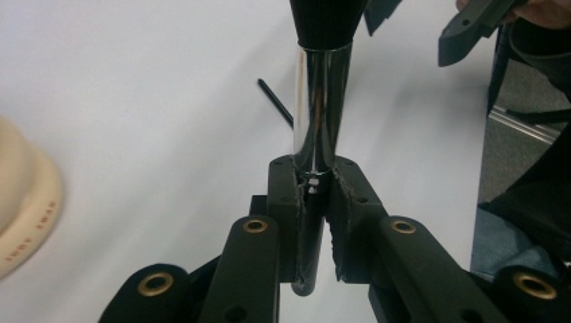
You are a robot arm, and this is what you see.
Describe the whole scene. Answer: Two black jaws hold an upright brush with a shiny metal collar and a dark top, above a white table. A thin black stick lies on the table behind it, and part of a rounded cream-coloured object shows at the left. At the right, past the table's edge, are a person's hand, another black tool and a grey floor.
How far away from the viewer does the makeup brush at pixel (322, 115) sit, in mm? Format: JSON Answer: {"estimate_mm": 85}
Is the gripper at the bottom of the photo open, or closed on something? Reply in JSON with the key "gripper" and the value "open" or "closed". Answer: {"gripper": "closed"}
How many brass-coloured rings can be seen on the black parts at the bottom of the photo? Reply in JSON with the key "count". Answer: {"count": 4}
The spot at pixel (535, 90) closer than 3000 millimeters to the lens? Format: JSON Answer: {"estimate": true}
How far does the makeup brush at pixel (322, 115) sit from the spot at pixel (201, 57), in mm? Format: JSON Answer: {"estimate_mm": 244}
